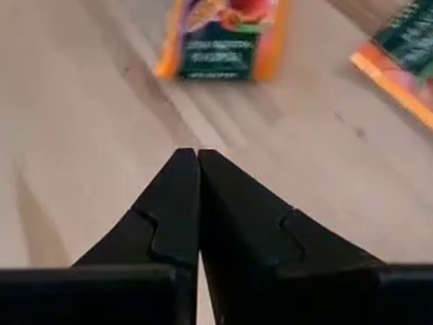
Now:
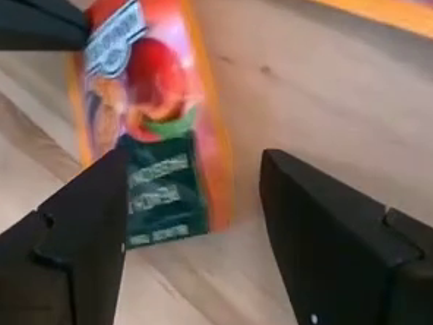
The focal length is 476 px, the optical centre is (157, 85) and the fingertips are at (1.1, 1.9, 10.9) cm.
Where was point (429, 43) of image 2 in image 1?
out of view
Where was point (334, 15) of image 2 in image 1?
[416, 123]
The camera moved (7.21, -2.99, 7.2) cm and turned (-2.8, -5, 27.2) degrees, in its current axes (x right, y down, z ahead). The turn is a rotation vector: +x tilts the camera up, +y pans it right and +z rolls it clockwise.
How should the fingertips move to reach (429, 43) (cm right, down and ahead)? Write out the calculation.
Same point in image 1: out of view, so can't triangulate
Estimated depth ≈ 9.2 cm
Right of the camera = (x - centre x) · depth / focal length = (429 - 157) · 9.2 / 476 = 5.3 cm
Down from the camera = (y - centre y) · depth / focal length = (43 - 85) · 9.2 / 476 = -0.8 cm
From the fingertips = (right, down, depth) - fingertips = (5.3, -0.8, 9.2) - (1.1, 1.9, 10.9) = (4.2, -2.7, -1.7) cm
Between the fingers? no
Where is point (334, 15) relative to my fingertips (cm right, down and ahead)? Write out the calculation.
Same point in image 1: (416, 123)
Lens distortion: small
Corrected for the turn = (416, 123) rotated by (2.8, 5, -27.2) degrees = (455, -38)
Parallax in x = 455 - 334 = 121 px
Pixels from centre = 455 - 157 = 298 px
Depth = (focal length · move right - pixels from centre · move ahead) / parallax = (476 · 7.21 - 298 · 7.2) / 121 = (3431.96 - 2145.6) / 121 = 1286.36 / 121 = 10.6 cm
Right of the camera = (x - centre x) · depth / focal length = (334 - 157) · 10.6 / 476 = 3.9 cm
Down from the camera = (y - centre y) · depth / focal length = (15 - 85) · 10.6 / 476 = -1.6 cm
From the fingertips = (right, down, depth) - fingertips = (3.9, -1.6, 10.6) - (1.1, 1.9, 10.9) = (2.8, -3.5, -0.3) cm
Between the fingers? no
